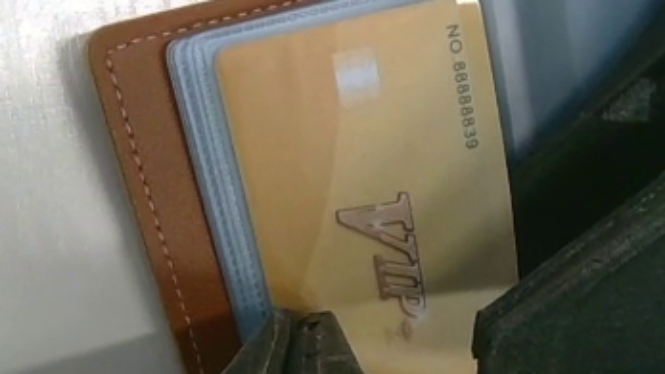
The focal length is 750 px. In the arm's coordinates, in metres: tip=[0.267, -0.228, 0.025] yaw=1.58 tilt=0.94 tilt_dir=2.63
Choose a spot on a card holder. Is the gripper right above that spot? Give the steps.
Card holder: pixel (129, 68)
Spot straight below the gripper: (270, 319)
Gap right in the picture ≈ -0.032 m
Gap up in the picture ≈ 0.050 m
Picture right, in the arm's axes = (cos(yaw), sin(yaw)) = (cos(1.58), sin(1.58)) = (-0.009, 1.000)
Picture up, in the arm's axes = (-sin(yaw), cos(yaw)) = (-1.000, -0.009)
Move = gap right × picture right + gap up × picture up = -0.032 × (-0.009, 1.000) + 0.050 × (-1.000, -0.009) = (-0.050, -0.032) m
New position = tip + move = (0.267, -0.228) + (-0.050, -0.032) = (0.217, -0.260) m
Length of the move = √((-0.050)² + (-0.032)²) = 0.059 m
Lined up (within 0.02 m)? 0.059 ≥ 0.02, so no
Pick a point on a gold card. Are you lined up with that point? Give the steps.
Gold card: pixel (363, 119)
Spot straight below the gripper: (270, 319)
Gap right in the picture ≈ 0.010 m
Gap up in the picture ≈ 0.042 m
Picture right, in the arm's axes = (cos(yaw), sin(yaw)) = (cos(1.58), sin(1.58)) = (-0.009, 1.000)
Picture up, in the arm's axes = (-sin(yaw), cos(yaw)) = (-1.000, -0.009)
Move = gap right × picture right + gap up × picture up = 0.010 × (-0.009, 1.000) + 0.042 × (-1.000, -0.009) = (-0.042, 0.010) m
New position = tip + move = (0.267, -0.228) + (-0.042, 0.010) = (0.225, -0.218) m
Length of the move = √((-0.042)² + 0.010²) = 0.043 m
Lined up (within 0.02 m)? 0.043 ≥ 0.02, so no
